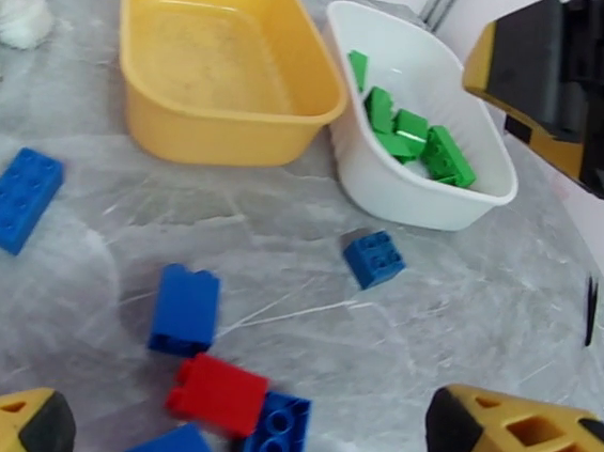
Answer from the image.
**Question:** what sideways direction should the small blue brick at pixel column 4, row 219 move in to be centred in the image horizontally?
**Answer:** right

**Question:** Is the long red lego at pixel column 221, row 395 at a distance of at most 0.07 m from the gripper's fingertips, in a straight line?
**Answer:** No

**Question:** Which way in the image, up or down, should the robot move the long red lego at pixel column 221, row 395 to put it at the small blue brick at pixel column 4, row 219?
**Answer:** up

